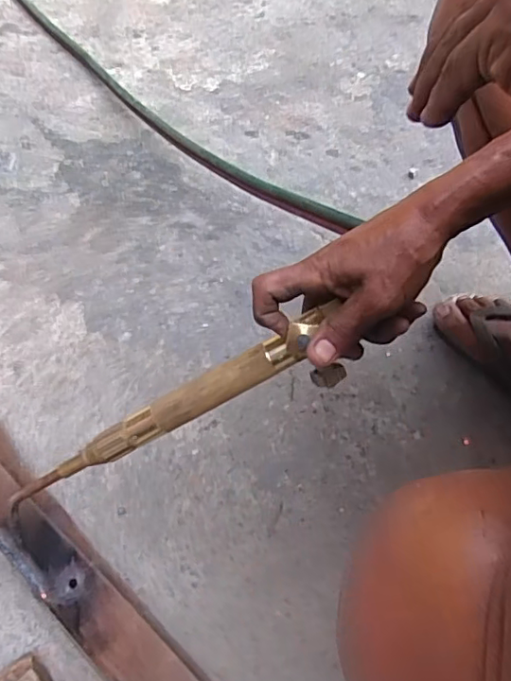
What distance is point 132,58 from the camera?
0.960m

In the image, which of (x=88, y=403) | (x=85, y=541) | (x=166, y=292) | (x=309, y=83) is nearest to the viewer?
(x=85, y=541)

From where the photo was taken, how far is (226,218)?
775 mm

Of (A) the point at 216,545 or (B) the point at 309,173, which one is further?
(B) the point at 309,173

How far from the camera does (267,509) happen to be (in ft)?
1.913

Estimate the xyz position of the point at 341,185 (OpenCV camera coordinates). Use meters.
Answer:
(0.127, -0.230, 0.813)

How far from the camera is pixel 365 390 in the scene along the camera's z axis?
645 mm

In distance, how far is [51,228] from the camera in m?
0.765

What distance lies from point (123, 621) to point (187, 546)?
9.6 cm

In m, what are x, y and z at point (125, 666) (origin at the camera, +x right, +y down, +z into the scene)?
(-0.103, 0.259, 0.472)

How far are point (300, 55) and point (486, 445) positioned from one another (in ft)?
2.432

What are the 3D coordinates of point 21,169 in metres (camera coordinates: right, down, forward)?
(-0.337, -0.251, 0.822)

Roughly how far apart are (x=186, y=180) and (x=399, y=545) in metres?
0.695

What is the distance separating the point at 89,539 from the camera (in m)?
0.566

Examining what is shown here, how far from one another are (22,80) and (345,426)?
0.782m

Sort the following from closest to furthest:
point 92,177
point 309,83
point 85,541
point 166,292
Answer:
point 85,541, point 166,292, point 92,177, point 309,83

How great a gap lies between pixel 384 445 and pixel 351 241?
11.70 inches

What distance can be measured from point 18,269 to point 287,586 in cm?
50.1

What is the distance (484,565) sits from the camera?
19.5 cm

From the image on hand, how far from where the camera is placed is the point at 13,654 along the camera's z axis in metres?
0.523

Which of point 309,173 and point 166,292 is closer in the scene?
point 166,292

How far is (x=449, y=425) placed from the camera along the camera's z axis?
2.042 ft
